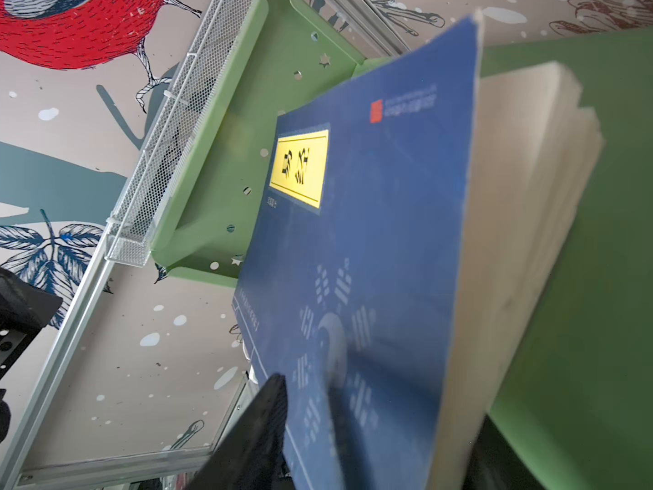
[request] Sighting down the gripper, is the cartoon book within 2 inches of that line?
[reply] No
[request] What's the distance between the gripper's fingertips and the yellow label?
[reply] 4.1 inches
